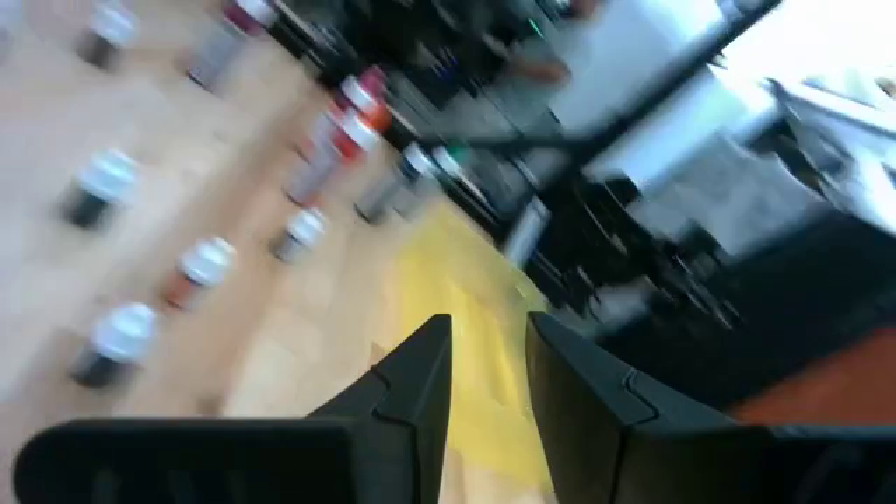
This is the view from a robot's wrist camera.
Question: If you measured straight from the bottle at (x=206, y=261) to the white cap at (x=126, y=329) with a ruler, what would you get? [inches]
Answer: Approximately 2.5 inches

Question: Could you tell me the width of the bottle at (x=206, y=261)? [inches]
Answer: Approximately 0.8 inches

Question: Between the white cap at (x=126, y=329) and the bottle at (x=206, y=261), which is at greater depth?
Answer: The bottle

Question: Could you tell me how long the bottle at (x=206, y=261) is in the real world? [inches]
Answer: Approximately 1.8 inches

